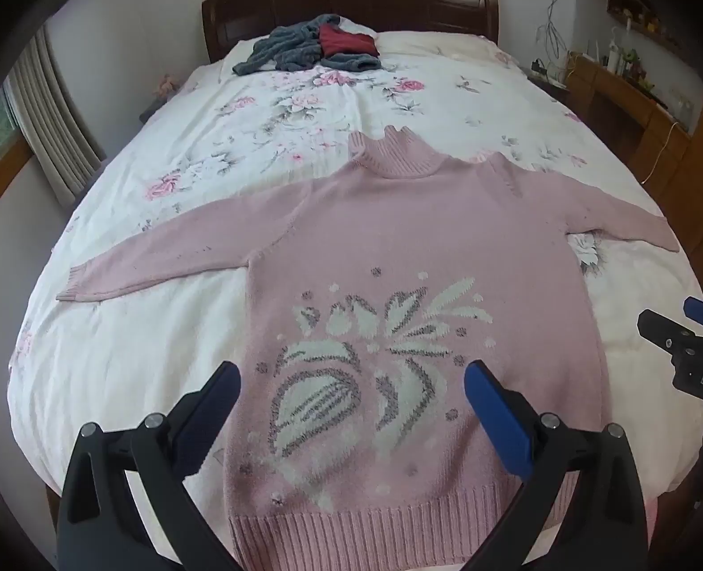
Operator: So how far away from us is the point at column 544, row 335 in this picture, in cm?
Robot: It's roughly 24.1 centimetres from the lens.
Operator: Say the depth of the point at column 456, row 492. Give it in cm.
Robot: Close to 17.7 centimetres.
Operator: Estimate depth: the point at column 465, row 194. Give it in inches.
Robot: I'd say 14.7 inches.
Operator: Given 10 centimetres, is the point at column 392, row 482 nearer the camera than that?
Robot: No.
